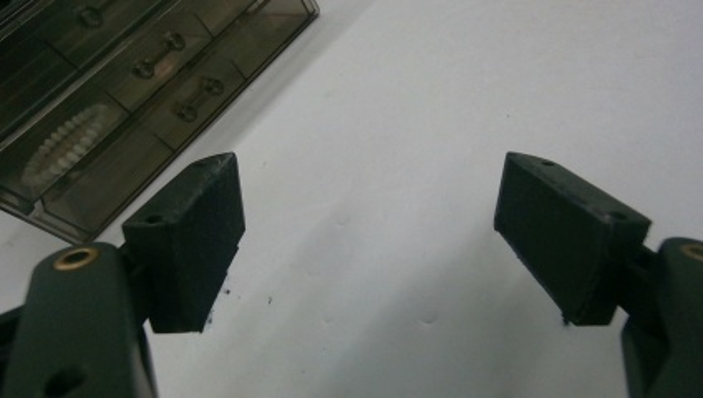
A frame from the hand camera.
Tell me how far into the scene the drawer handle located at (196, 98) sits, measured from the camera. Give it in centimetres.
23.8 centimetres
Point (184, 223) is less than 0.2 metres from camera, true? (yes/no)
Yes
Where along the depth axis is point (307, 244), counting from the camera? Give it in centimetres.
15.2 centimetres
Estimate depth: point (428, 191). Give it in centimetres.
14.2 centimetres
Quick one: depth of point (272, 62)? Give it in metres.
0.266 metres
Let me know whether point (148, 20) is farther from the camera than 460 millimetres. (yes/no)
No
